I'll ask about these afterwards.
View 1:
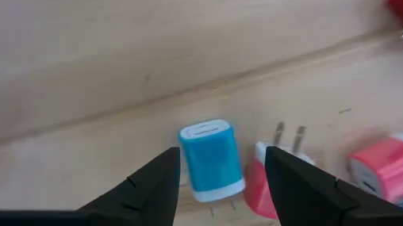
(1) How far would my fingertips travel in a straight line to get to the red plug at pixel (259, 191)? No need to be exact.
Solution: 42 mm.
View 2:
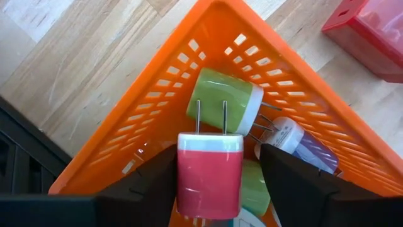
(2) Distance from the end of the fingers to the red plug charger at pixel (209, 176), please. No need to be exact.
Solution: 27 mm.
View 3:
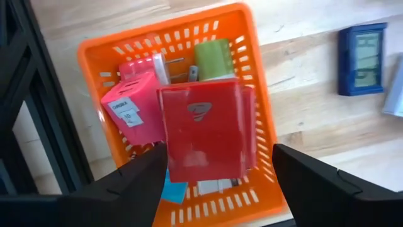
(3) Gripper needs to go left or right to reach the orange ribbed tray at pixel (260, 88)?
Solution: Right.
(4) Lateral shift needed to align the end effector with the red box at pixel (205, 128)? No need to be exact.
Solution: Left: 9 mm.
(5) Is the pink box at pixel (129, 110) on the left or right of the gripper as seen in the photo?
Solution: Left.
